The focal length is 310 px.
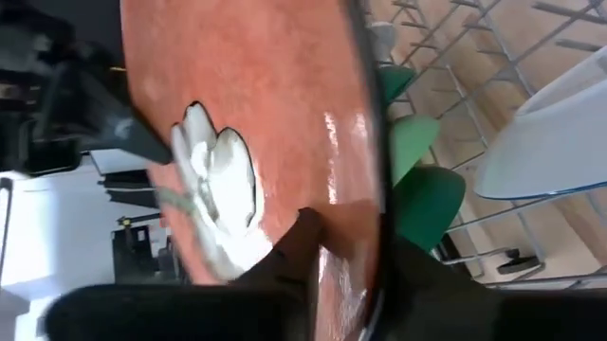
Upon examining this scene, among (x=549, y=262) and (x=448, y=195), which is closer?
(x=448, y=195)

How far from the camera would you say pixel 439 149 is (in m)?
0.42

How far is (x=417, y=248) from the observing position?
75 millimetres

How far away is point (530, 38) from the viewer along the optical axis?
1.012 ft

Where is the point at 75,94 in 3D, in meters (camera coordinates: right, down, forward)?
(-0.141, -0.049, 0.185)

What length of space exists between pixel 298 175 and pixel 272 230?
0.03 metres

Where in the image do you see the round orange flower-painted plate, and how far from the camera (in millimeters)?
(257, 142), 126 millimeters

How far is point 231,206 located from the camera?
153mm

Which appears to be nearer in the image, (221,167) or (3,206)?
(221,167)

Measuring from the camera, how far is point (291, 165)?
0.11 m

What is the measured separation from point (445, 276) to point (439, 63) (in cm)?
41.2

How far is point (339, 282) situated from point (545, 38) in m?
0.35

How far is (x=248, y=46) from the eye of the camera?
0.371 ft

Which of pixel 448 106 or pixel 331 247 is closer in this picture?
pixel 331 247

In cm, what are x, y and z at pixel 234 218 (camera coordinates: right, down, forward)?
(-3.5, 2.2, 15.2)

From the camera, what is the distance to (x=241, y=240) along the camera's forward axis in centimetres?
15.1

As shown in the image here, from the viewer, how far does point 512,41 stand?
0.32 metres

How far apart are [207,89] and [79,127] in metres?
0.10
